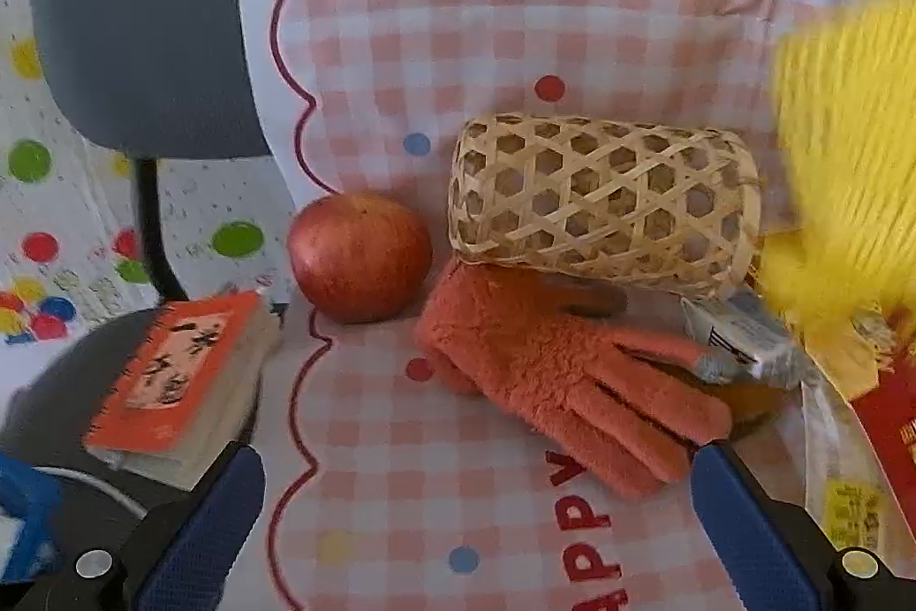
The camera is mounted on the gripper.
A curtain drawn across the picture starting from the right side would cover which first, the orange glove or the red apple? the orange glove
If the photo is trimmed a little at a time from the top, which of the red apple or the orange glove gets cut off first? the red apple
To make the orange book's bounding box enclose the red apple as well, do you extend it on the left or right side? right
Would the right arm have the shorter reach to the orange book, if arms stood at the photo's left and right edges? no
